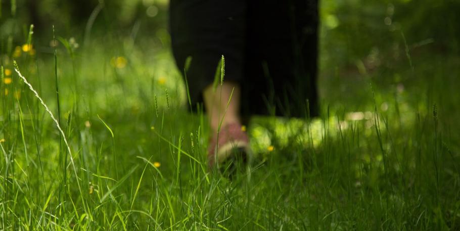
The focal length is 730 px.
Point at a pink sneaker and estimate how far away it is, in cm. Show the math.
Pixel: (228, 144)
Endpoints: (208, 160), (244, 131)
Apparent size = √((244 - 208)² + (160 - 131)²) = 46 px
Real size ≈ 11.0 cm
Distance from the camera = focal length × real size / apparent size = 730 × 11.0 / 46 = 174.6 cm
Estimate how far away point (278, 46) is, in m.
2.066
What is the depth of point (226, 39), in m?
1.818
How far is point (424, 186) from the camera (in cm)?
153.1
